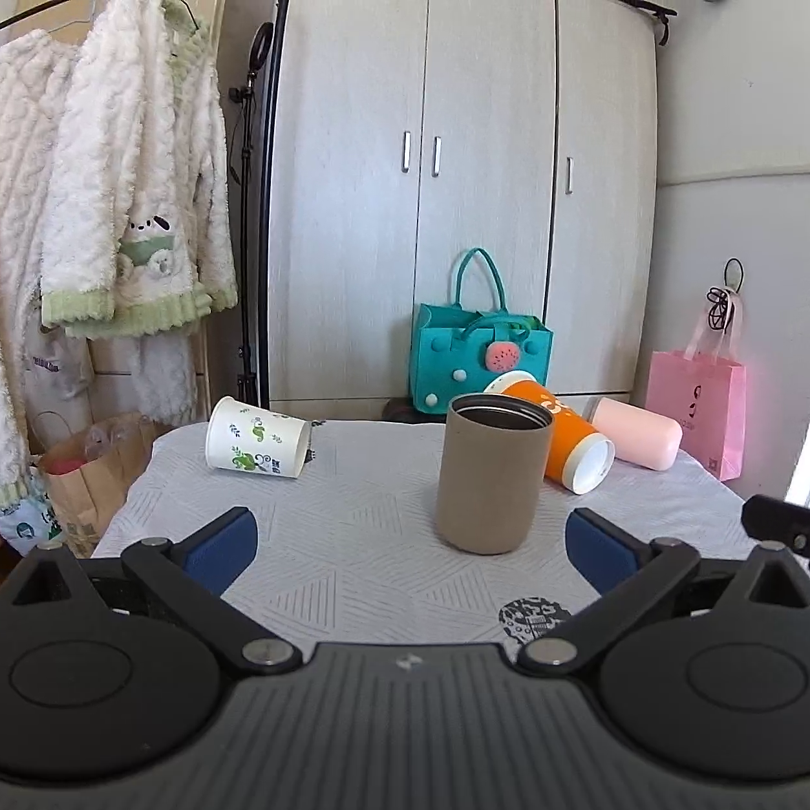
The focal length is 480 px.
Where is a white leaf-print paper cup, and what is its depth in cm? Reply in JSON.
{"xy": [258, 439], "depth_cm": 39.8}
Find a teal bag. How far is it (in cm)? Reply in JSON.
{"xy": [481, 362], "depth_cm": 99.6}
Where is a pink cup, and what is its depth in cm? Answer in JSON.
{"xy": [637, 432], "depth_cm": 48.1}
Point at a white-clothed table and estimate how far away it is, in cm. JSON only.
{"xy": [349, 563], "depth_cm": 32.0}
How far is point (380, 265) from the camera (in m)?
1.088
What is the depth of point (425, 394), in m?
1.030
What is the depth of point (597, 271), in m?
1.211
